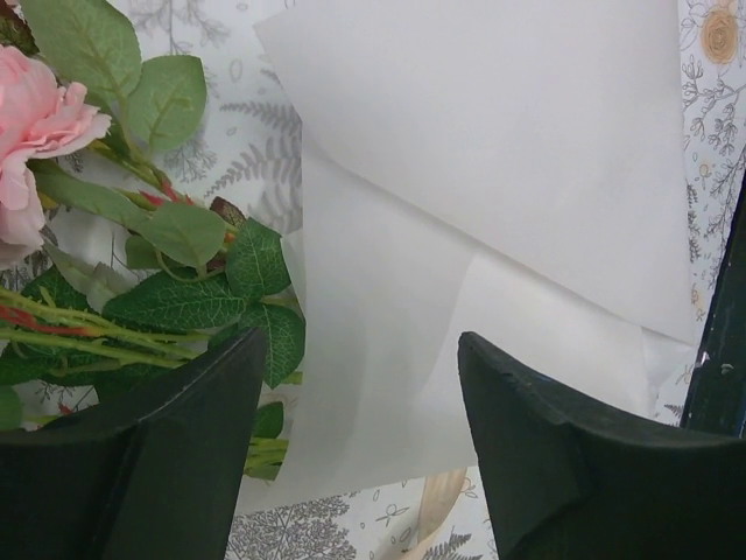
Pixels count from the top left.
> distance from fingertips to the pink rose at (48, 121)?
around 12.3cm
